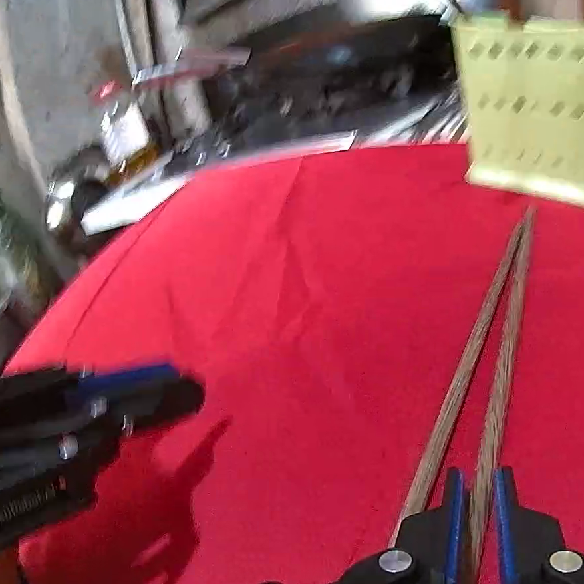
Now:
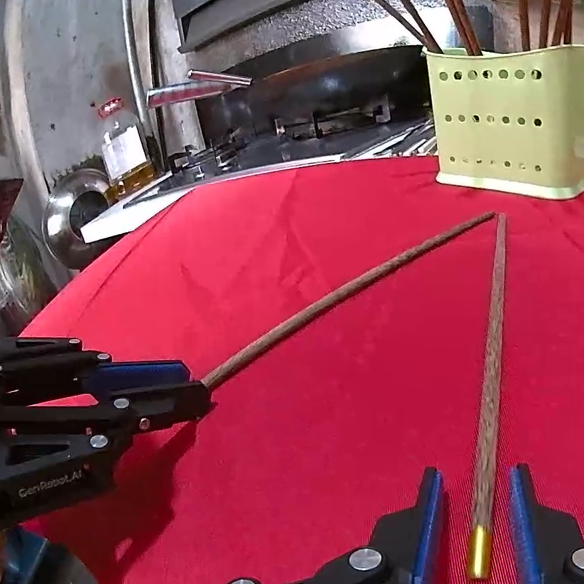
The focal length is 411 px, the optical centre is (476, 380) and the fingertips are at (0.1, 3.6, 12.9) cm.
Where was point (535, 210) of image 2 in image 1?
out of view
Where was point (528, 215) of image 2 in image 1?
[581, 229]
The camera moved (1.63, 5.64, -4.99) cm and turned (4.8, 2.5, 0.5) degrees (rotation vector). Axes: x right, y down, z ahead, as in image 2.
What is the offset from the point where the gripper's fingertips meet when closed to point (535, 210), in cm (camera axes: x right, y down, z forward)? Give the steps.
In image 1: out of view, so can't triangulate
Estimated depth ≈ 29.9 cm
Right of the camera ≈ 4.6 cm
Down from the camera ≈ -13.3 cm
From the fingertips = (right, down, depth) − fingertips = (4.6, -13.3, 29.9) − (0.1, 3.6, 12.9) = (4.5, -16.9, 17.0) cm
Is that point where the fingertips would close? no
